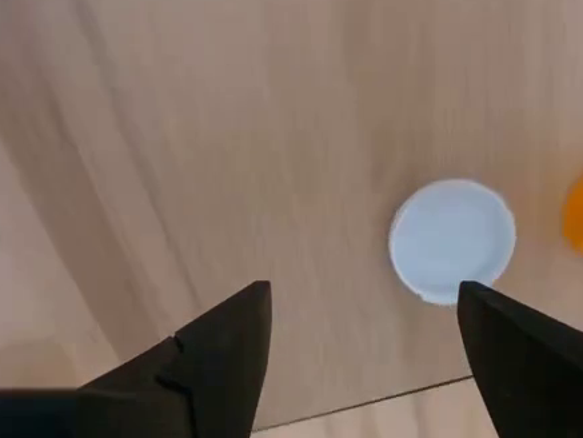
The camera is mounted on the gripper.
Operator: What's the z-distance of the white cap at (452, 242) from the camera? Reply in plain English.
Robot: Measured from the camera, the white cap at (452, 242) is 15.7 cm away.
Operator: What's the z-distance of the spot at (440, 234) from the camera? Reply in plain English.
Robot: The spot at (440, 234) appears at a camera distance of 15.6 cm.
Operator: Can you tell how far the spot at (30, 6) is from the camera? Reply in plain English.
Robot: Relative to the camera, the spot at (30, 6) sits at a depth of 17.3 cm.
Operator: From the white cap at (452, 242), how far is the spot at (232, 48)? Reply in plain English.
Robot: Measured point to point, the white cap at (452, 242) and the spot at (232, 48) are 10.3 cm apart.
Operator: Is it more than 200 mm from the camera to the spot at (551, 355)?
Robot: no
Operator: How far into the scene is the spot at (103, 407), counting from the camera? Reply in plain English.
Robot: In camera coordinates, the spot at (103, 407) has a depth of 4.1 cm.
